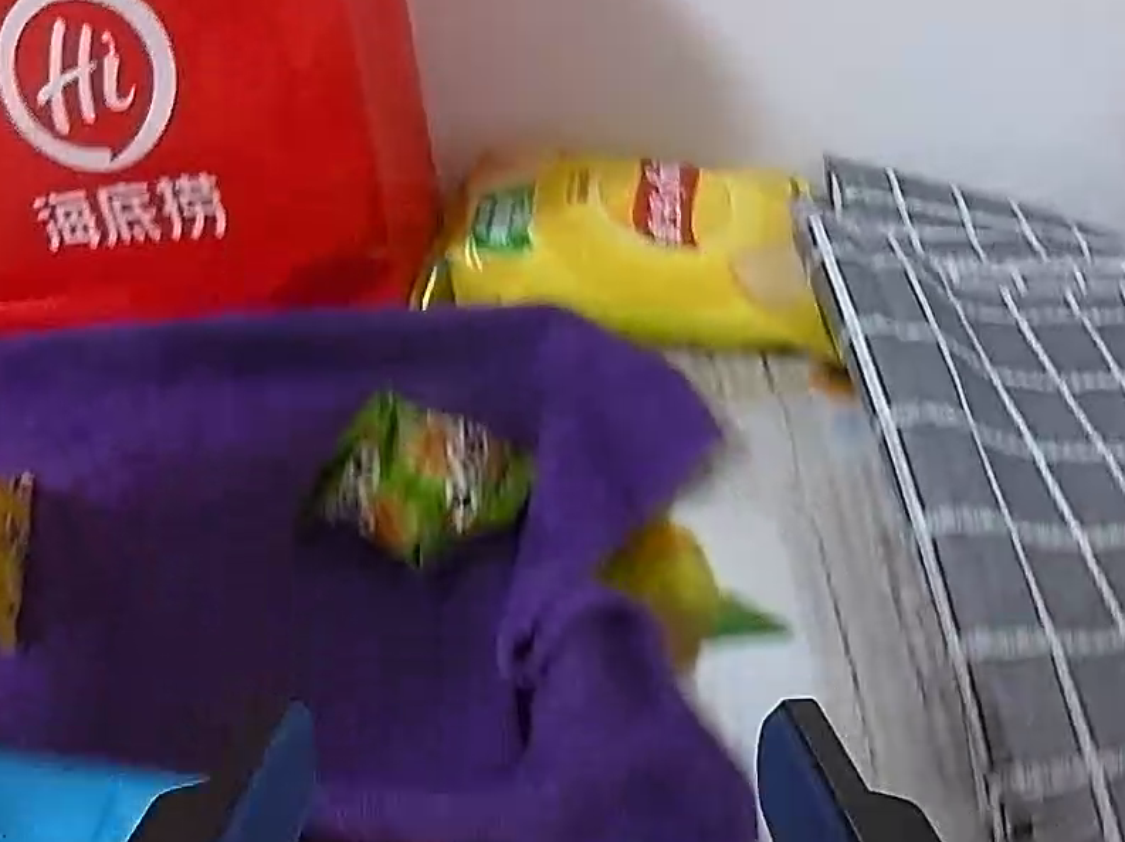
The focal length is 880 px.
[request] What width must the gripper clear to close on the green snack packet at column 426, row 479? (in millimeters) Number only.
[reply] 63
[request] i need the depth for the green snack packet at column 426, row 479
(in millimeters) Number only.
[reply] 280
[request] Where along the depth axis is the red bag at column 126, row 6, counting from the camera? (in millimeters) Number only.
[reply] 254
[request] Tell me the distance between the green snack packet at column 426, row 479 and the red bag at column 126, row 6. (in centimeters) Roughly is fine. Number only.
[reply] 20
